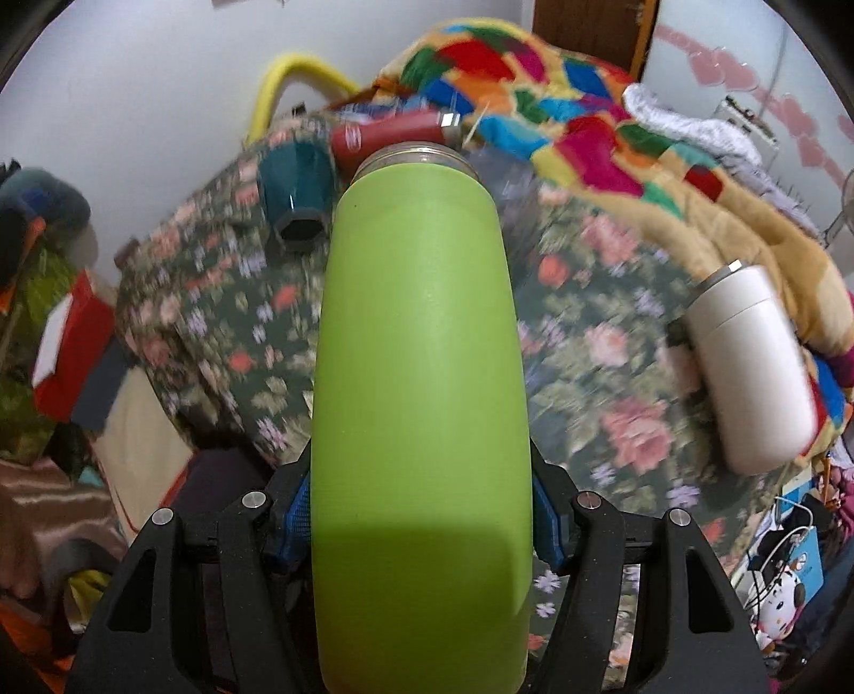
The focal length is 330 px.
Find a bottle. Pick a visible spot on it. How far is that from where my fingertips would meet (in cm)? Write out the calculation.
Where the fingertips would meet: at (419, 444), depth ≈ 12.9 cm
Bottle: at (422, 531), depth ≈ 6.6 cm
Forward = object depth - fingertip depth = 6.6 - 12.9 = -6.3 cm
Right of the fingertips ≈ 0.0 cm
Down from the fingertips ≈ 0.3 cm
Distance = √(forward² + right² + down²) = √((-6.3)² + 0.0² + 0.3²) = 6.3 cm
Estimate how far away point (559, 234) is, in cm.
24.9
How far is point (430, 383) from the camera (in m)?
0.08
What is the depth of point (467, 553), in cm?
6.4
